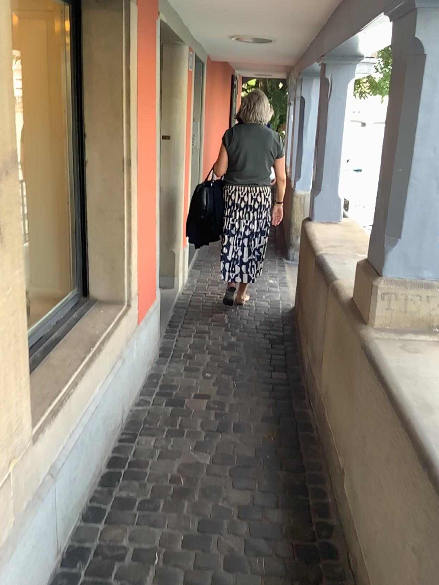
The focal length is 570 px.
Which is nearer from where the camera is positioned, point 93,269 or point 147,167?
point 93,269

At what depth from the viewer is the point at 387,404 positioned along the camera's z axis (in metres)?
1.63

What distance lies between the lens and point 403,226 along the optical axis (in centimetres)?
204

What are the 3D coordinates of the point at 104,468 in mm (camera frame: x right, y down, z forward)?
(-477, 733, 2404)

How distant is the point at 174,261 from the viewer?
13.5ft

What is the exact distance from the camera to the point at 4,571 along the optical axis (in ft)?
4.89

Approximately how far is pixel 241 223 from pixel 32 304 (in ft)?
7.12

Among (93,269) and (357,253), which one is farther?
(357,253)

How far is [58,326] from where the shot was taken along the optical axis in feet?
7.91

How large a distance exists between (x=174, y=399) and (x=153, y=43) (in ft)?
6.03

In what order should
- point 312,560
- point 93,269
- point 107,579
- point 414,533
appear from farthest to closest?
point 93,269 → point 312,560 → point 107,579 → point 414,533

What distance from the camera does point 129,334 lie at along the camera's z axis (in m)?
2.81

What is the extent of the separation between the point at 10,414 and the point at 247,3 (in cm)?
278

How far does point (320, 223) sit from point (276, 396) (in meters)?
1.32

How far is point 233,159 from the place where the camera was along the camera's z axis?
13.8 ft

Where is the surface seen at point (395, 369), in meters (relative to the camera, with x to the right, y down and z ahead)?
(0.54, 0.24, 1.76)

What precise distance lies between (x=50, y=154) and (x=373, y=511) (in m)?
2.00

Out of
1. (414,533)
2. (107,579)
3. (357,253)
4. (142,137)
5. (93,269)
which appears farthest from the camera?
(357,253)

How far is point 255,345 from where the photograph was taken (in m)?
3.81

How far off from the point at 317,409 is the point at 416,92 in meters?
1.65

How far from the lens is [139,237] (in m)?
3.02

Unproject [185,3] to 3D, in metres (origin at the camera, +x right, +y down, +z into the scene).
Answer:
(-0.20, -1.72, 3.37)

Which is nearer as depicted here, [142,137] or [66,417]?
[66,417]
